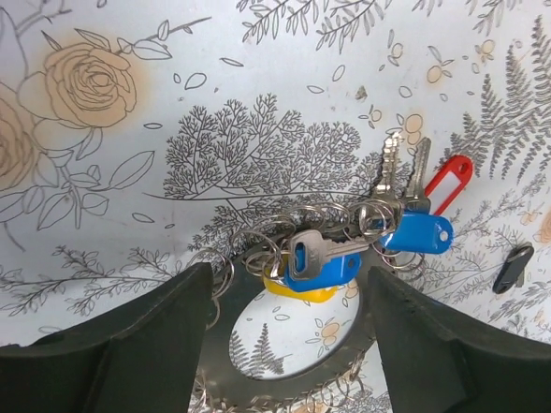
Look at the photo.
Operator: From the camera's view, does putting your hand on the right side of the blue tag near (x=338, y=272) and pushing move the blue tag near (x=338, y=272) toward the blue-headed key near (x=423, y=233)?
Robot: No.
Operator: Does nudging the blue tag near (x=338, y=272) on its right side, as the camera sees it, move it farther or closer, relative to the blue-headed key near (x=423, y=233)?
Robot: Farther.
